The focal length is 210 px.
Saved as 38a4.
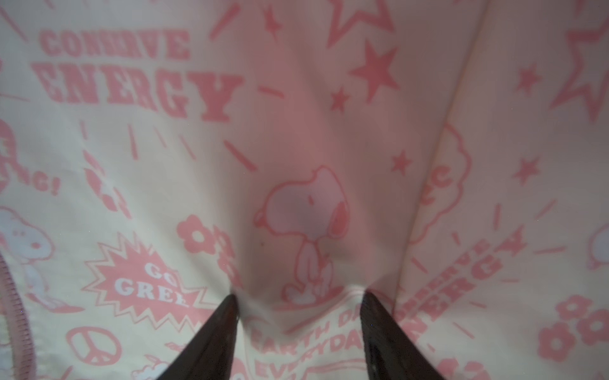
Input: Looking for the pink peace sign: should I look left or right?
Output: Left
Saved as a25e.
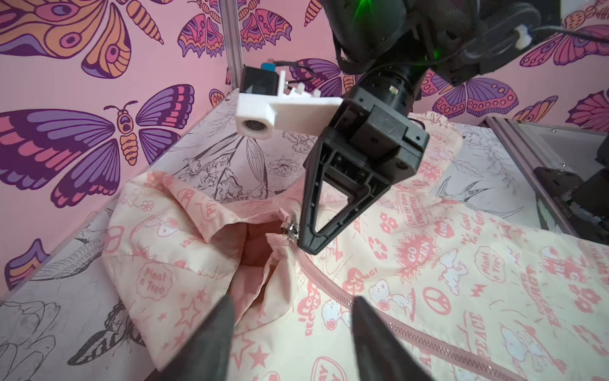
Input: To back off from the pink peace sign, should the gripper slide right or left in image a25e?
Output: Left
